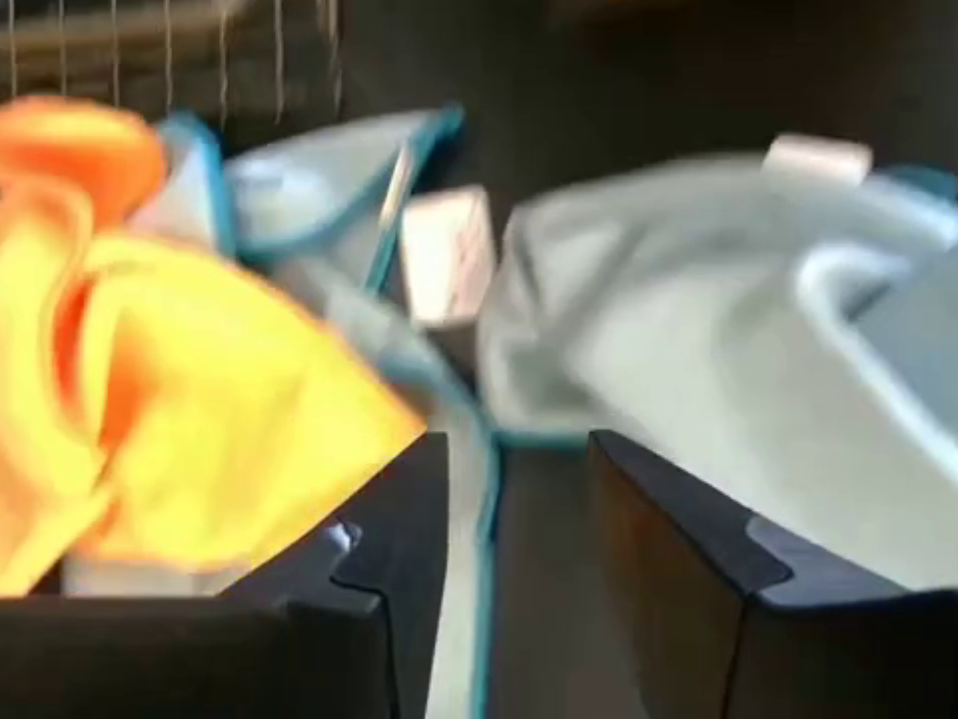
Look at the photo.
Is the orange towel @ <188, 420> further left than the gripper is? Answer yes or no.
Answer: yes
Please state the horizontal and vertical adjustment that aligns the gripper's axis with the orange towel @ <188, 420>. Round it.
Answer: 0.11 metres to the left / 0.04 metres down
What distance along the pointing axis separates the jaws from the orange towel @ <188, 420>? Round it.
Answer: 0.11 metres
